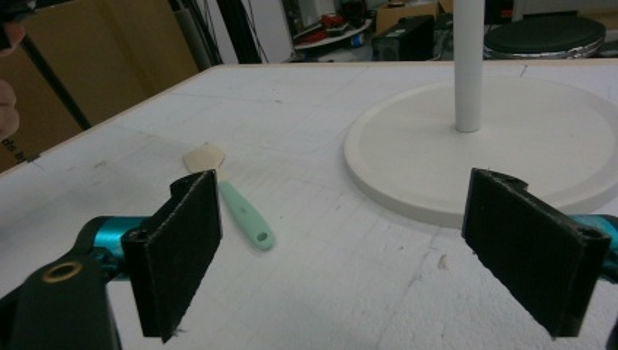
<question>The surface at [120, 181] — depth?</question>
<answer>It's about 36.8 cm away.</answer>
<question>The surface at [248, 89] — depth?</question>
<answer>It's about 52.9 cm away.</answer>
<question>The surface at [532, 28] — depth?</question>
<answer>It's about 102.7 cm away.</answer>
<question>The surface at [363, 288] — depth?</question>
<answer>It's about 17.9 cm away.</answer>
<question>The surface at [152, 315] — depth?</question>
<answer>It's about 6.3 cm away.</answer>
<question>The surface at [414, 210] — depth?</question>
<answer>It's about 20.7 cm away.</answer>
